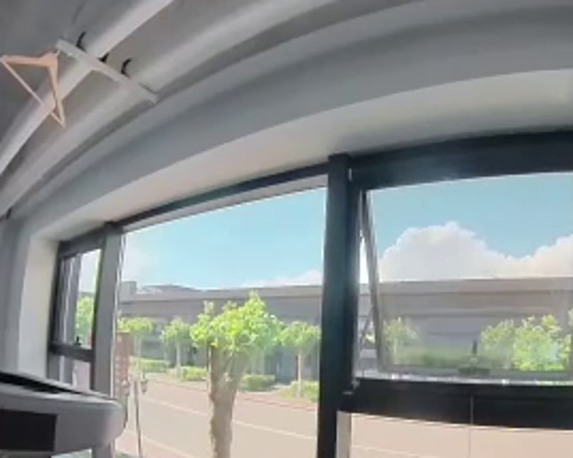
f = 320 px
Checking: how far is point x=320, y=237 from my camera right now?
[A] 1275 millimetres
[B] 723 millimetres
[A] 1275 millimetres
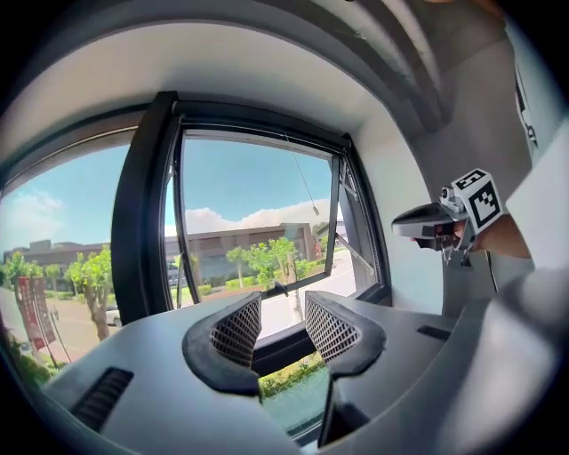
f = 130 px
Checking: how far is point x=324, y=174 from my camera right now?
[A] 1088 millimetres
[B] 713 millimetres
[B] 713 millimetres
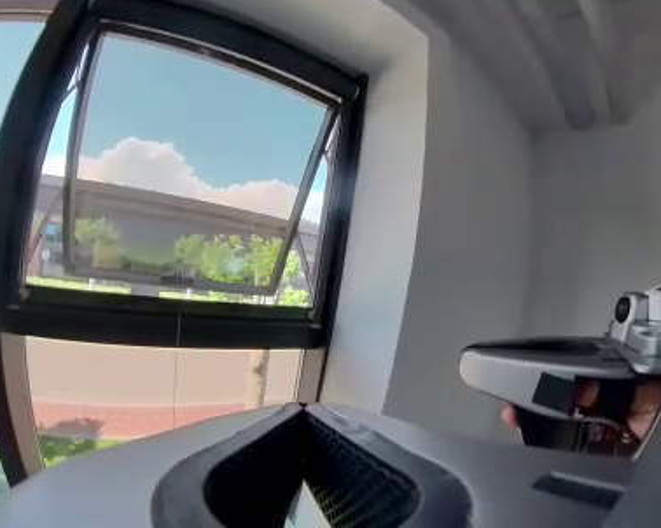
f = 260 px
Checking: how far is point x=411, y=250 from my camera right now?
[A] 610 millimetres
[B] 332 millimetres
[A] 610 millimetres
